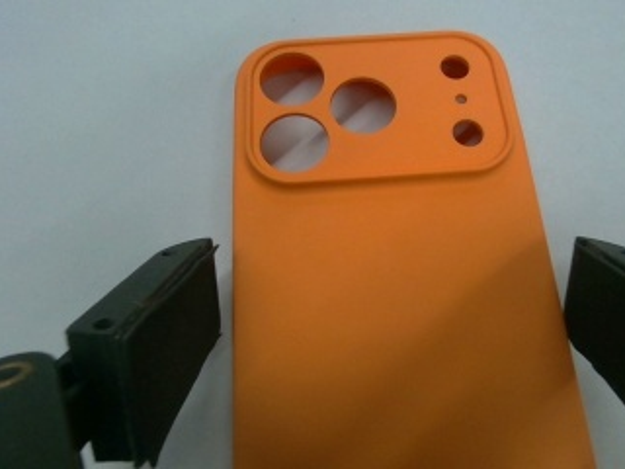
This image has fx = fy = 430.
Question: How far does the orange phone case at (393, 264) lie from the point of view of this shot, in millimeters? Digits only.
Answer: 89

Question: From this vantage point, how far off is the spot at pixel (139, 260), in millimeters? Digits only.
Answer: 115

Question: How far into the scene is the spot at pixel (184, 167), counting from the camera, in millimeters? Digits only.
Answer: 122

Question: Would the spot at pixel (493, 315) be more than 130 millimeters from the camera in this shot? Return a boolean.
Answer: False

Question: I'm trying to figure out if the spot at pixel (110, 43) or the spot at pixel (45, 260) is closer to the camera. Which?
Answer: spot at pixel (45, 260)

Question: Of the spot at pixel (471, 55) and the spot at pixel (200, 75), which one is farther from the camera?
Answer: spot at pixel (200, 75)

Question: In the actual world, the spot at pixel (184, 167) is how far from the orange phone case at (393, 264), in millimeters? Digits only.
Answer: 67

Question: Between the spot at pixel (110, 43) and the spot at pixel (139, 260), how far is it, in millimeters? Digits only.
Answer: 73

